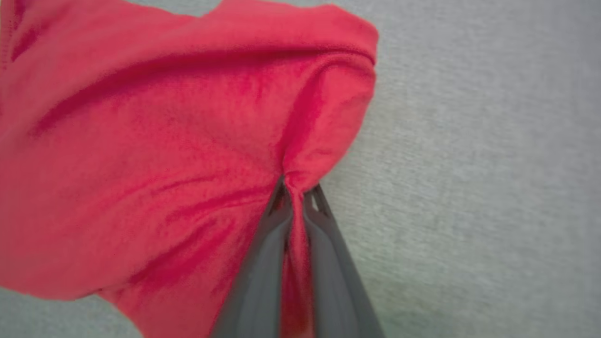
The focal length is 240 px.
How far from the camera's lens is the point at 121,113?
0.12 metres

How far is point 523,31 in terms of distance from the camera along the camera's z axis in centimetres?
15.3

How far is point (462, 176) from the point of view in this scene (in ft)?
0.40

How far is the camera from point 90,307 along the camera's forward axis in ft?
0.35

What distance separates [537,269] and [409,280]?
0.224ft

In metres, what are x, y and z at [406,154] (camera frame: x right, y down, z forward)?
(0.057, -0.008, 0.124)

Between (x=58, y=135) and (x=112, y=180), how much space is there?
0.04 m

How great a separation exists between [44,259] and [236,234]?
9.7 cm

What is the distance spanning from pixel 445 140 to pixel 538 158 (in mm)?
56

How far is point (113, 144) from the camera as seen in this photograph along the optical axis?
0.12 meters

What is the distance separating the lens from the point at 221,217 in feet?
0.36

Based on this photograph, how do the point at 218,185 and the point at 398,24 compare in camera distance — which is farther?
the point at 398,24

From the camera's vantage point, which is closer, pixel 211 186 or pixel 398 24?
pixel 211 186

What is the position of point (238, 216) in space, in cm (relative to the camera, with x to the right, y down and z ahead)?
(-3.0, 2.3, 11.1)

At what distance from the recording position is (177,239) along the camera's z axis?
0.11 meters

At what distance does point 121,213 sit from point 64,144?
0.05 meters

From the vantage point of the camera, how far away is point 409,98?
0.433ft

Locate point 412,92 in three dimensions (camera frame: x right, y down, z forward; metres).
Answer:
(0.065, -0.045, 0.133)

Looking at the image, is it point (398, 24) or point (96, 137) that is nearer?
point (96, 137)

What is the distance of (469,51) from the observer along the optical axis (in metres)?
0.14

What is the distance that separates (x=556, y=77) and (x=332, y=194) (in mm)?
170
